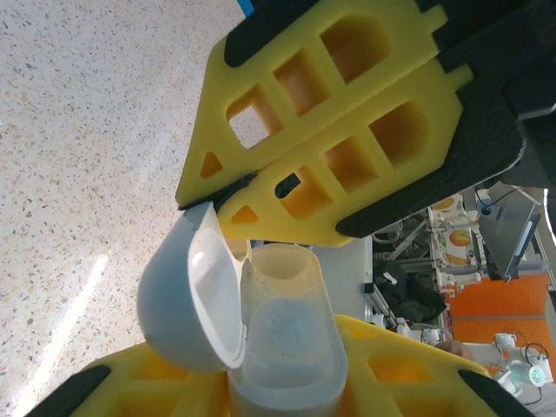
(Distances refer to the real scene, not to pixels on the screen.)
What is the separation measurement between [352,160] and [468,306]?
4.038 metres

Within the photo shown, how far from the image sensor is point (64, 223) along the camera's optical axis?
0.250 m

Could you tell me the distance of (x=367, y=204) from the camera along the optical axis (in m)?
0.072

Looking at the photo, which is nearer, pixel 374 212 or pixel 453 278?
pixel 374 212

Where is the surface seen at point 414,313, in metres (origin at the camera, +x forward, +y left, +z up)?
(1.552, -0.632, -0.485)

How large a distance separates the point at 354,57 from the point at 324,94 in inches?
0.42

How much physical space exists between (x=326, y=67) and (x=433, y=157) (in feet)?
0.089

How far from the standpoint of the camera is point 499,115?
0.061 metres

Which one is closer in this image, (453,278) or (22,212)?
(22,212)

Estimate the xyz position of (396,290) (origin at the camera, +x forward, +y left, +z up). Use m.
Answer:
(1.555, -0.547, -0.381)

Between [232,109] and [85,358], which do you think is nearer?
[232,109]

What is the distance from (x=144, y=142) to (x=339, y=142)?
303 millimetres

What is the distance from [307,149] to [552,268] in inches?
150.33

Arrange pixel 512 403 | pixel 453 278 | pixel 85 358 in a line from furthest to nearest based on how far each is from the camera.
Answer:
pixel 453 278, pixel 85 358, pixel 512 403

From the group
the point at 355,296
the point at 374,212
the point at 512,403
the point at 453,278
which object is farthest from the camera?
the point at 453,278

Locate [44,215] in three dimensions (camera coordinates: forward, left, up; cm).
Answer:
(23.9, 16.6, -0.5)

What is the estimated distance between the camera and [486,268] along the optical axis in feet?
10.228

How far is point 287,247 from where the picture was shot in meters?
0.098

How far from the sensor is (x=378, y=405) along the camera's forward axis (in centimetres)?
5.2

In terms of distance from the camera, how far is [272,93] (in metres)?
0.066

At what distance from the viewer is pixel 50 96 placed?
0.841ft

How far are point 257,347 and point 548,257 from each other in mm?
3812

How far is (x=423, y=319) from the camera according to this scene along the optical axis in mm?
1573
